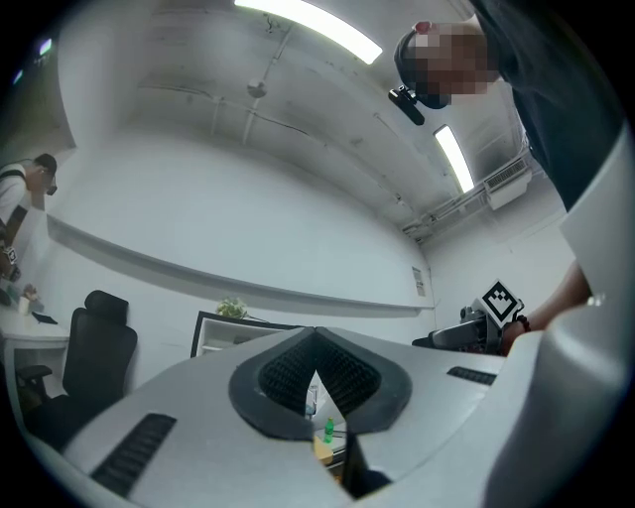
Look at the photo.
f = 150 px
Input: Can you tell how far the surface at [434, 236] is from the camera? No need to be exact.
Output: 294 cm
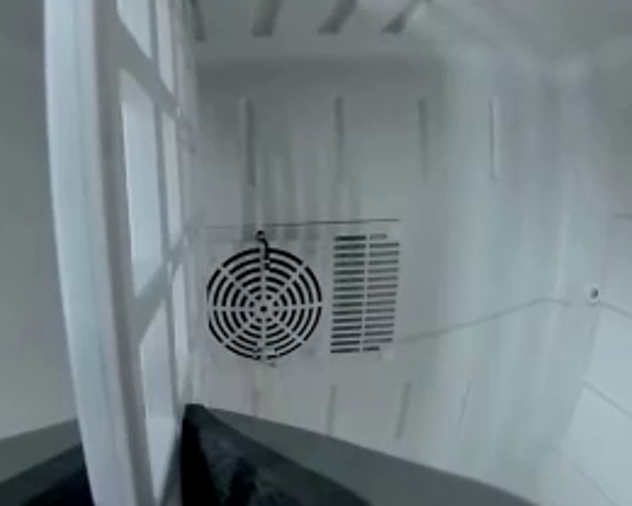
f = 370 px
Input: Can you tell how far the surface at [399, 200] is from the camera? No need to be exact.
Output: 27 cm
